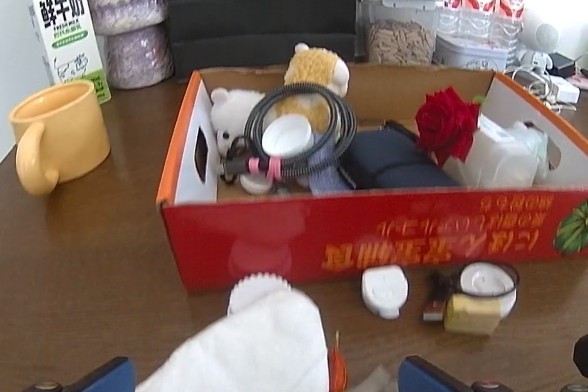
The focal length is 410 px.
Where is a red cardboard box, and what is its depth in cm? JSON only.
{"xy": [381, 227], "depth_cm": 22.6}
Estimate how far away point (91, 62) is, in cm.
48.5
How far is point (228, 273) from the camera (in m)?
0.248
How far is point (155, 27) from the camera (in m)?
0.511
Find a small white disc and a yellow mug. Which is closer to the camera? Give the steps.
Small white disc: pixel (385, 289), depth ≈ 23.9 cm
Yellow mug: pixel (60, 138), depth ≈ 34.4 cm
Comparison: 23.9 < 34.4
Closer to the camera: small white disc
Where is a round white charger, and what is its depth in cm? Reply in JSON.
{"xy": [489, 279], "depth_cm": 24.2}
